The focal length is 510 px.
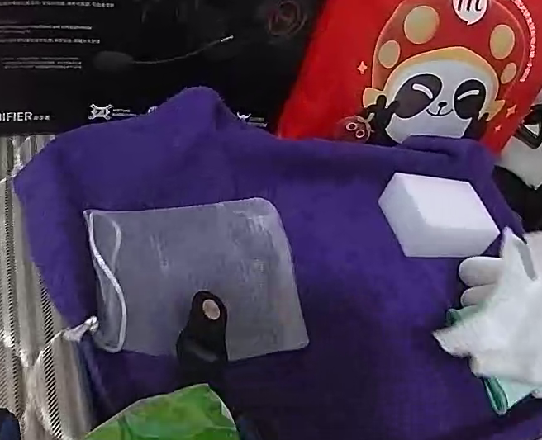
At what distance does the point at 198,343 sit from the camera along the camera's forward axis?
0.22 metres

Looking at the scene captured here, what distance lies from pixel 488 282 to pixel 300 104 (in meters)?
0.17

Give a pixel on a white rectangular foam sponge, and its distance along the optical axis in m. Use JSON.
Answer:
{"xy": [440, 215], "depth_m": 0.329}

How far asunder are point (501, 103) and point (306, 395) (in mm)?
307

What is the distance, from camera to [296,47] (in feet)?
1.04

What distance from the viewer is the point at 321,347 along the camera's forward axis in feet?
0.83

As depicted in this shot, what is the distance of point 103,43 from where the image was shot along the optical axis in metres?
0.27

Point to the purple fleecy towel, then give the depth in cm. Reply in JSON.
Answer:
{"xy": [366, 380], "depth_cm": 25.1}

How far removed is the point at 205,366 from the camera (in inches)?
8.59

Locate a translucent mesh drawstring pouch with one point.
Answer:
(192, 272)

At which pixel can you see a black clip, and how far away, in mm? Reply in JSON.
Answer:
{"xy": [205, 334], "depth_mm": 227}

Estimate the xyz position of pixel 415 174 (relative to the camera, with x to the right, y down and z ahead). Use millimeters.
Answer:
(108, -35, 368)

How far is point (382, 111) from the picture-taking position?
1.183 ft

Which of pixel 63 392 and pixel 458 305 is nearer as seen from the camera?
pixel 63 392

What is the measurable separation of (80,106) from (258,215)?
5.05 inches

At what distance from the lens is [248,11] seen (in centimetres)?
28.7

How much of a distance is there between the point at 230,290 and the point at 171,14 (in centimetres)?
15.8

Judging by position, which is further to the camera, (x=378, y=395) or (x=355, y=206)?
(x=355, y=206)

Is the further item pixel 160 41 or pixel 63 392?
pixel 160 41

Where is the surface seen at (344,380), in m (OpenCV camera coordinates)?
(0.040, 0.079, 0.246)

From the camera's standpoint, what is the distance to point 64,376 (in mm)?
200
